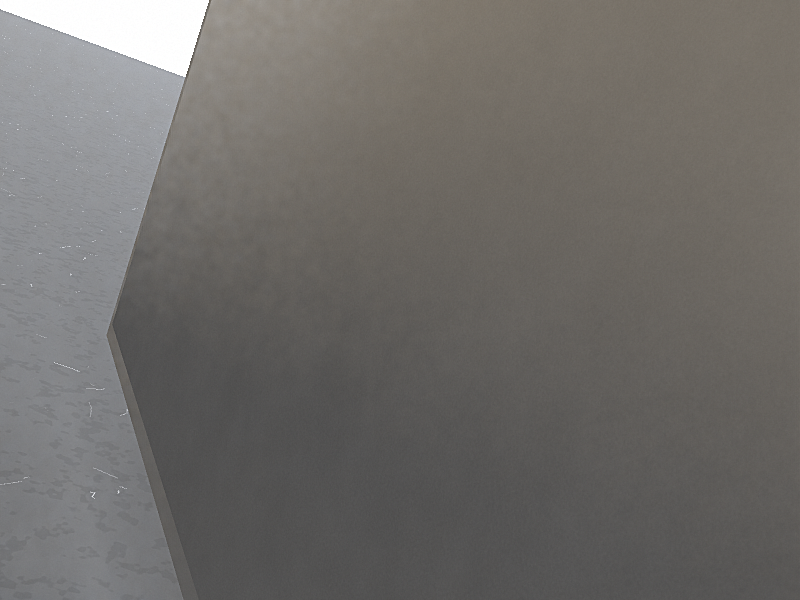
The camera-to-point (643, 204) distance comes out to 17.2 cm.
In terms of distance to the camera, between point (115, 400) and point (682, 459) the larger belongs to point (115, 400).
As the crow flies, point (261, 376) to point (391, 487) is 10.8 cm.
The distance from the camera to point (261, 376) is 32.5 cm.
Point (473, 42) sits 24.4 cm from the camera.
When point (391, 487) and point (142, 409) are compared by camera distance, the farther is point (142, 409).
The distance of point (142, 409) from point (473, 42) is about 28.8 cm.
